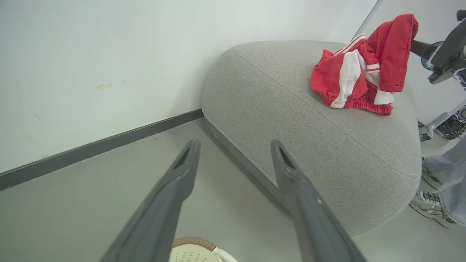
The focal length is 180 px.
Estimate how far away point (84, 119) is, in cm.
39.3
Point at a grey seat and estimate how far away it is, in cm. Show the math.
Pixel: (291, 119)
Edges: (213, 64), (417, 188)
Size in pixels = √((417 - 213)² + (188 - 64)²) = 239 px
True size ≈ 52.7 cm
Depth = focal length × true size / size in pixels = 180 × 52.7 / 239 = 39.7 cm
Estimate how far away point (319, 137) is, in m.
0.359
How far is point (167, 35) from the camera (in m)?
0.392
